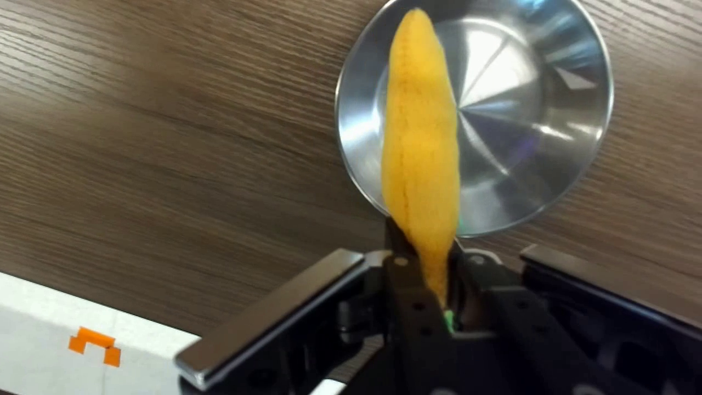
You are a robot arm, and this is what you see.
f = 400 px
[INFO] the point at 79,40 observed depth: 0.236 m.
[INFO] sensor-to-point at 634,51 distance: 0.217 m.
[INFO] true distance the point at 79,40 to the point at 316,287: 0.228 m.
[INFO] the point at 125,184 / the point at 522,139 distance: 0.250 m.
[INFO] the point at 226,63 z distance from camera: 0.234 m.
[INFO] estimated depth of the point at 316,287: 0.111 m.
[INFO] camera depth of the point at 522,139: 0.230 m.
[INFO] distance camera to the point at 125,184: 0.265 m.
